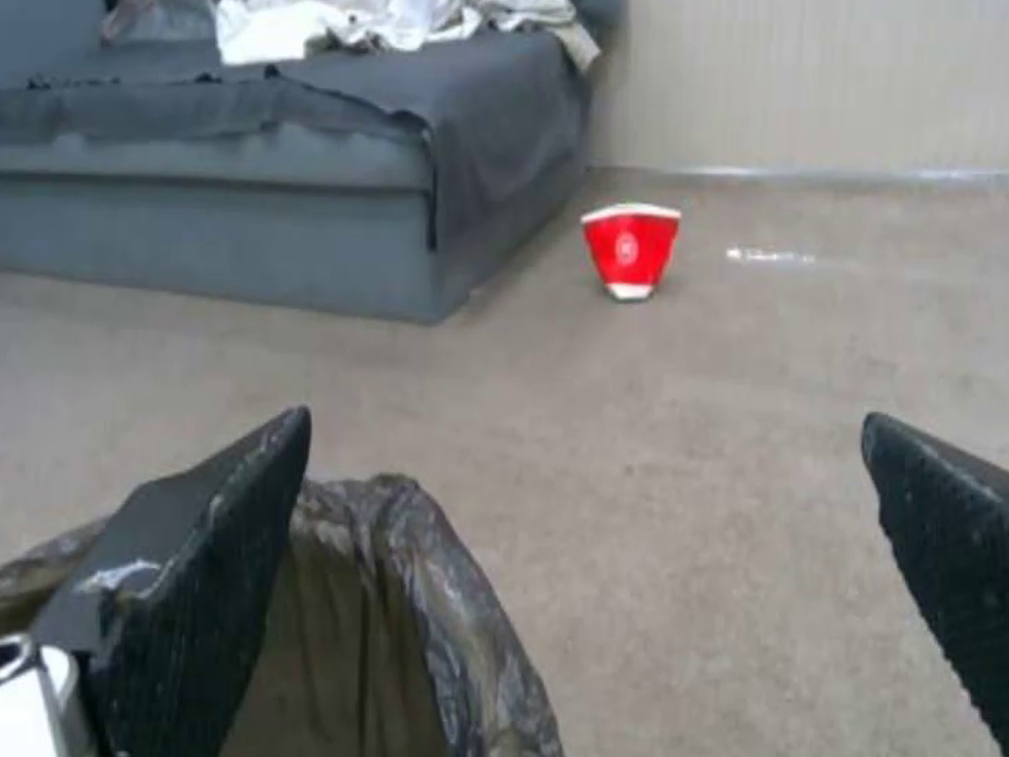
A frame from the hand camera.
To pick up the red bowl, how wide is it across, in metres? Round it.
0.13 metres.

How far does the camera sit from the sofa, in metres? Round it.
1.08 metres.

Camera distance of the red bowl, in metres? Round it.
1.04 metres.

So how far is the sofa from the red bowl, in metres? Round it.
0.59 metres.

